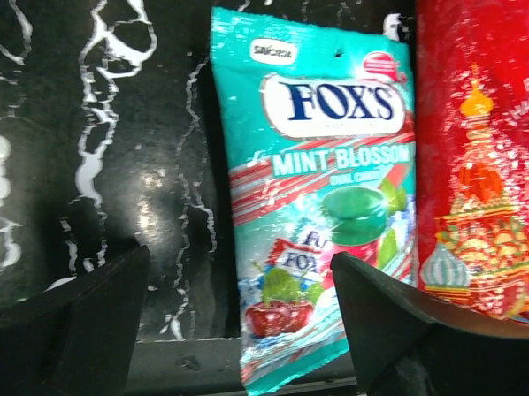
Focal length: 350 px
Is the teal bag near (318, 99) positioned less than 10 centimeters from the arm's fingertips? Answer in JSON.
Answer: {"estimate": true}
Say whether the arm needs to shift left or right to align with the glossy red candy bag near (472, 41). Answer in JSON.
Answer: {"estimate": "right"}
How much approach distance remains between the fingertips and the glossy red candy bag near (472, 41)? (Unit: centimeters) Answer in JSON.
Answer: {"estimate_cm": 11.1}
